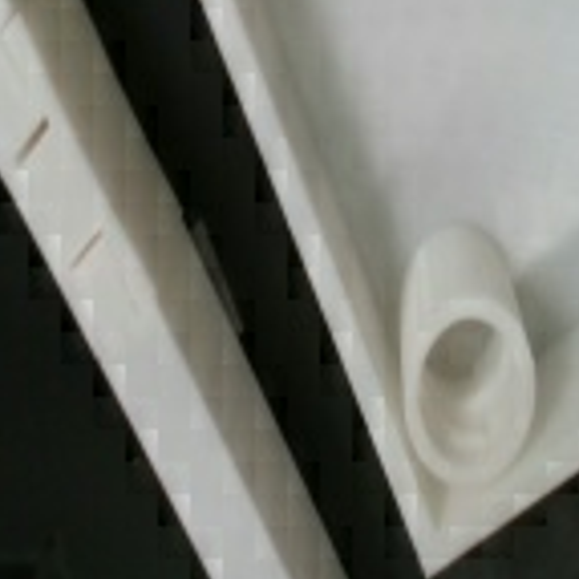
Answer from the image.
Checking: how far is the surface at x=107, y=216 from my camera right now?
A) 4.2 inches
B) 2.7 inches
C) 6.5 inches
Answer: C
Which is more close to camera, the long white strip located at x=78, y=220 or the round socket located at x=463, y=362?
A) the long white strip
B) the round socket
Answer: A
Report the depth value at the surface at x=293, y=244.
A) 15.9 inches
B) 1.6 inches
C) 7.4 inches
D) 3.4 inches
Answer: C
From the camera, how far is the tray located at x=443, y=18?
A) 12.3 inches
B) 6.5 inches
Answer: B
Depth of the surface at x=435, y=532 from the viewer?
A) 7.0 inches
B) 3.9 inches
Answer: A
Tell me if the surface at x=224, y=447 is nearer to the camera than 16 inches.
A) Yes
B) No
Answer: A
Which has the larger depth value, the surface at x=572, y=504 or the surface at x=471, y=443?
A) the surface at x=471, y=443
B) the surface at x=572, y=504
Answer: B
